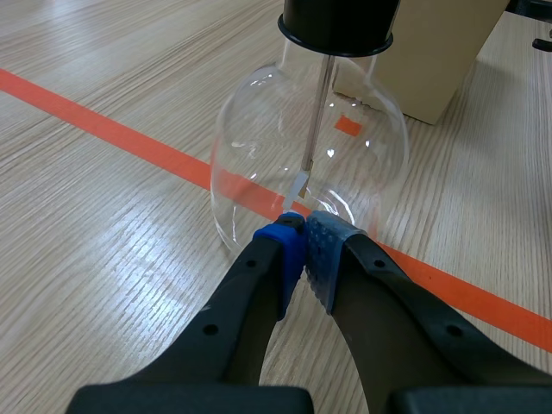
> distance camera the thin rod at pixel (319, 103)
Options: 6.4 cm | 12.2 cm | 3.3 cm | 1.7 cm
12.2 cm
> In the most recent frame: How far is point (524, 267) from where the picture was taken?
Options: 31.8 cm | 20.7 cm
20.7 cm
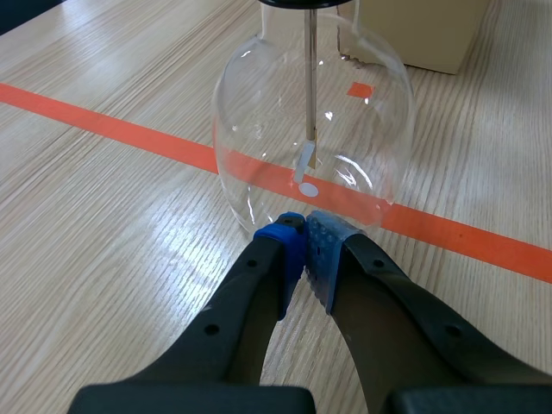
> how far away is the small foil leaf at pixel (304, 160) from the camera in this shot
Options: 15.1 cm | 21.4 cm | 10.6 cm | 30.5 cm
21.4 cm
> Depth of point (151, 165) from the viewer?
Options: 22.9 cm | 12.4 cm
22.9 cm
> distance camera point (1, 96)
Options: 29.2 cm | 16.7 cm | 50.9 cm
29.2 cm
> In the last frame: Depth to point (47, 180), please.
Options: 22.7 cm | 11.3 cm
22.7 cm
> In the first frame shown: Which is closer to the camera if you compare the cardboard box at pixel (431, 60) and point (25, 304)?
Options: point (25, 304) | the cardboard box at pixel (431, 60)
point (25, 304)
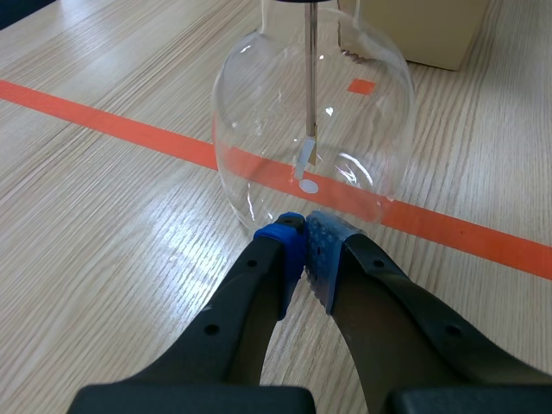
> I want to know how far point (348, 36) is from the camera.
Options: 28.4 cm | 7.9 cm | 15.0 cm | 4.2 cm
28.4 cm
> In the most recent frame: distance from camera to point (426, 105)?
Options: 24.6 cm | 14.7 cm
24.6 cm
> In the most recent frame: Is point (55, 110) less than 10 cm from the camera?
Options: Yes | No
No
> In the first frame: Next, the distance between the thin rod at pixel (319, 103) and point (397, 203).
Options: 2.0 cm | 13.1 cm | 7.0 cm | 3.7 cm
13.1 cm
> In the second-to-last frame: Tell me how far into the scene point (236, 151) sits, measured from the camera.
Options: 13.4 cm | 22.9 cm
22.9 cm
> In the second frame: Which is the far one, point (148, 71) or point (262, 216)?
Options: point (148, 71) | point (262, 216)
point (148, 71)
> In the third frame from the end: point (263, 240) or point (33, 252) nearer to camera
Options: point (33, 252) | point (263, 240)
point (263, 240)
